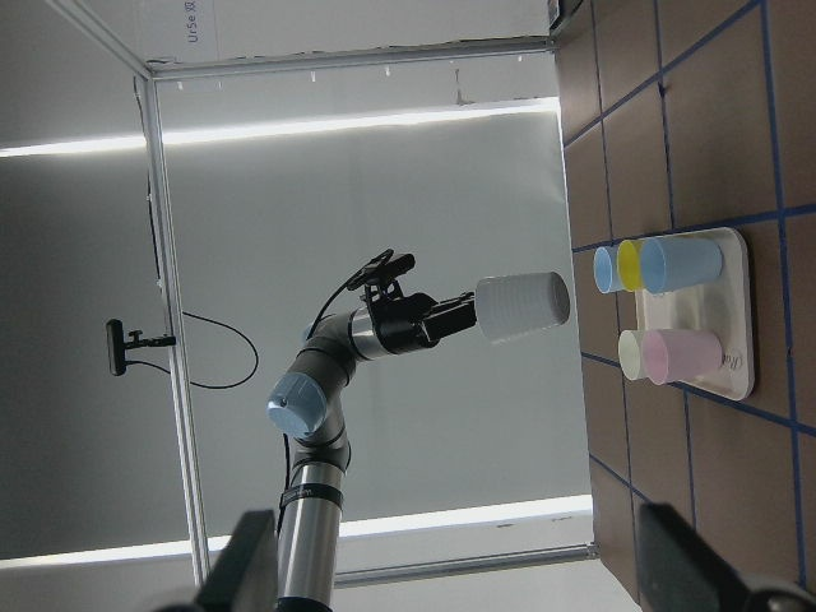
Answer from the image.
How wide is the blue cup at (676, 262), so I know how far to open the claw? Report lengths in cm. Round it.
Probably around 7 cm.

